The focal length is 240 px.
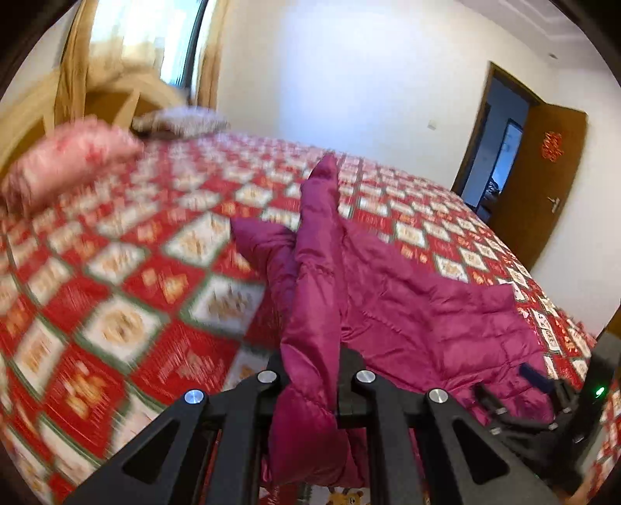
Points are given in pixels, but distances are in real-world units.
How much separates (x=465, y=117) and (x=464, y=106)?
12.1cm

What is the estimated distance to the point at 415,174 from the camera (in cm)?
209.9

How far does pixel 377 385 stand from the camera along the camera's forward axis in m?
0.072

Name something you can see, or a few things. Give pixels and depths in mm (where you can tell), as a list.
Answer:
- jacket (408, 311): 262 mm
- bed (117, 295): 220 mm
- window (155, 43)

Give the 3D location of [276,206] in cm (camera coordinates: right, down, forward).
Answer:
(-8.2, -13.7, 52.2)

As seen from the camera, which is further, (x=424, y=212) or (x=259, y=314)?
(x=424, y=212)

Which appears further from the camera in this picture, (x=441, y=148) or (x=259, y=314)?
(x=441, y=148)

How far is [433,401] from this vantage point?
0.061 meters

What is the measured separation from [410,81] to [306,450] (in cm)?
250.8

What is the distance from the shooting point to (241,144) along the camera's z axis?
1.045 metres

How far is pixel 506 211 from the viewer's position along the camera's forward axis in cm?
206.0

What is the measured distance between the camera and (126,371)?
0.161m

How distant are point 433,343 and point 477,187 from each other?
4562mm

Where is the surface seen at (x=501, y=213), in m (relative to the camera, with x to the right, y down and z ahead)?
(2.261, -0.655, 2.156)

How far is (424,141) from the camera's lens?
1.903 metres

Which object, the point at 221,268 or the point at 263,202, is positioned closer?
the point at 221,268

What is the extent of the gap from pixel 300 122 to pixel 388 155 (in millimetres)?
891

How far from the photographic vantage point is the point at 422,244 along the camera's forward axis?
0.513 m
